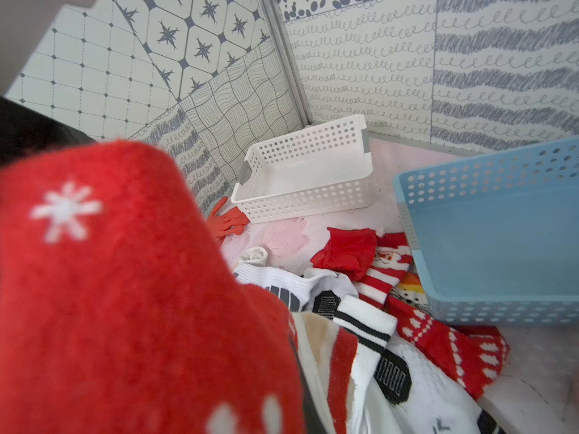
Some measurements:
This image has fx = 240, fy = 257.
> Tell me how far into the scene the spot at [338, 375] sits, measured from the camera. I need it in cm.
15.9 cm
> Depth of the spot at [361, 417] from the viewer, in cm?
25.0 cm
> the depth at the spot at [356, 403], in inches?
9.9 in
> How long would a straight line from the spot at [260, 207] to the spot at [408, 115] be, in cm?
38.5 cm
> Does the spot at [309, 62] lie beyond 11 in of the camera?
yes
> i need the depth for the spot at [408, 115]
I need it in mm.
565 mm
